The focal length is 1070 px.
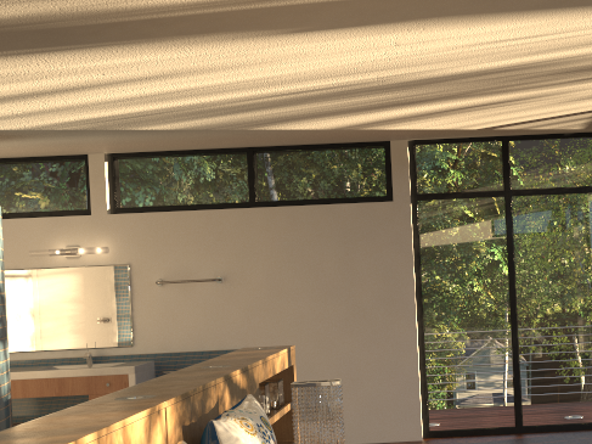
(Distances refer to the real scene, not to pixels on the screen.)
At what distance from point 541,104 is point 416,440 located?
12.2 ft

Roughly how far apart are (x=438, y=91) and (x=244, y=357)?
1.79m

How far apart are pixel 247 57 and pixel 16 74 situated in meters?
0.71

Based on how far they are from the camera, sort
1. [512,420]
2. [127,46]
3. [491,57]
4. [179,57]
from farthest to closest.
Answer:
[512,420]
[491,57]
[179,57]
[127,46]

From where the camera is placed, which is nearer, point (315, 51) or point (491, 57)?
point (315, 51)

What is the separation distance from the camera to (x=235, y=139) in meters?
6.58

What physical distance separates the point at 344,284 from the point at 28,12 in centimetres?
624

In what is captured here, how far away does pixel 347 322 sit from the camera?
29.1ft

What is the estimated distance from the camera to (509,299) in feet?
28.8

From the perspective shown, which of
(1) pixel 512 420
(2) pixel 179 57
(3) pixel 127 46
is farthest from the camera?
(1) pixel 512 420

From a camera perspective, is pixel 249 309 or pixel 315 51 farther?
pixel 249 309

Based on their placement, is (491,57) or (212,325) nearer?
(491,57)

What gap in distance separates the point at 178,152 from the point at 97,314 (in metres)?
1.47

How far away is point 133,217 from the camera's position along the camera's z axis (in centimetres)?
916

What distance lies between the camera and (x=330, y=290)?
889cm

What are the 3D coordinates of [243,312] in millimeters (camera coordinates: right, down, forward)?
(-418, 738, 8983)

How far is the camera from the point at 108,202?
9.24 m

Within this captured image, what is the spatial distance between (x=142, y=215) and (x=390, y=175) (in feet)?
6.70

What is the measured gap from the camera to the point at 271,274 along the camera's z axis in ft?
29.4

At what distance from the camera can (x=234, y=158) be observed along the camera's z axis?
30.0 feet

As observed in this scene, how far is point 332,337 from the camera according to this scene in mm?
8867

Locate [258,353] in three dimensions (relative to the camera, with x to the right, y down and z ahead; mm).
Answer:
(-203, 721, 5996)

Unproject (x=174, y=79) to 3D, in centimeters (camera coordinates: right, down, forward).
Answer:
(-40, -48, 379)
